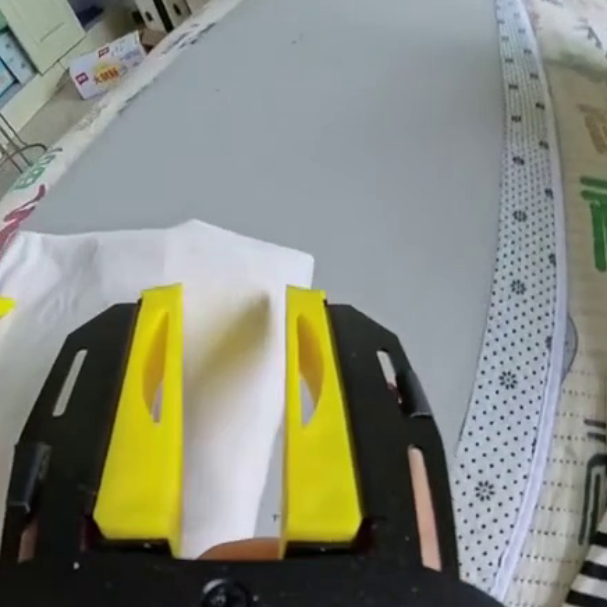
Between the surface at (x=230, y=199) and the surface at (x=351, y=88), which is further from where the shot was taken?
the surface at (x=351, y=88)
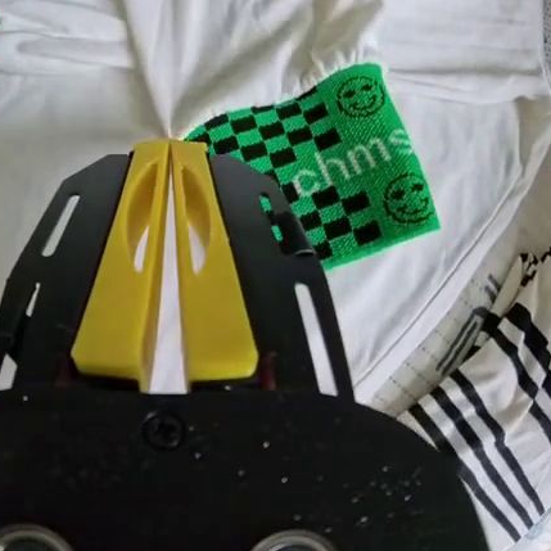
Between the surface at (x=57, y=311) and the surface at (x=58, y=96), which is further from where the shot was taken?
the surface at (x=58, y=96)
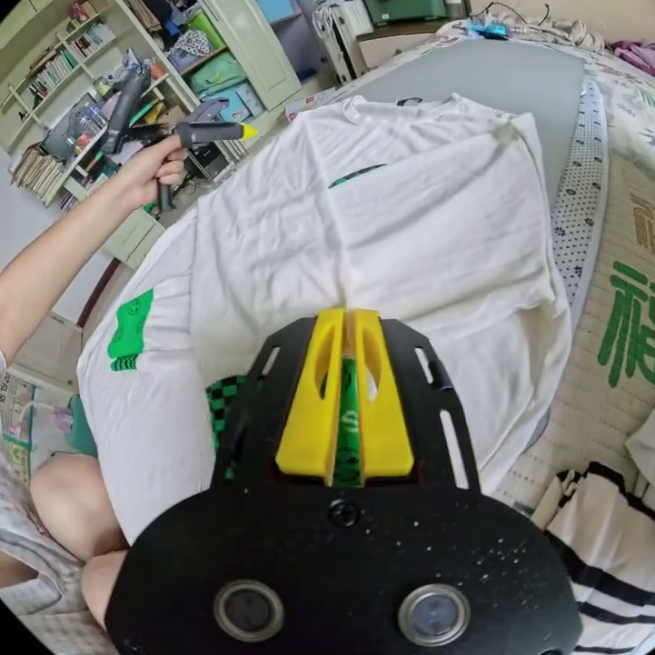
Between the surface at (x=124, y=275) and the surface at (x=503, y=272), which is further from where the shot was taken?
the surface at (x=124, y=275)
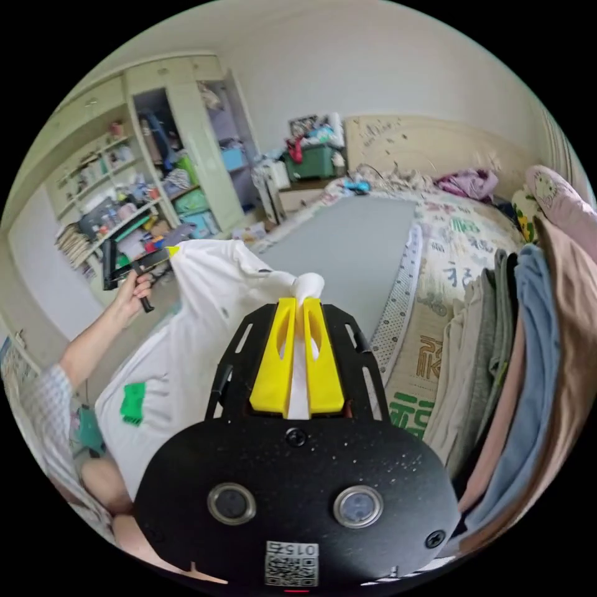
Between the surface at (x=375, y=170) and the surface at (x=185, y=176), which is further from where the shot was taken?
the surface at (x=185, y=176)
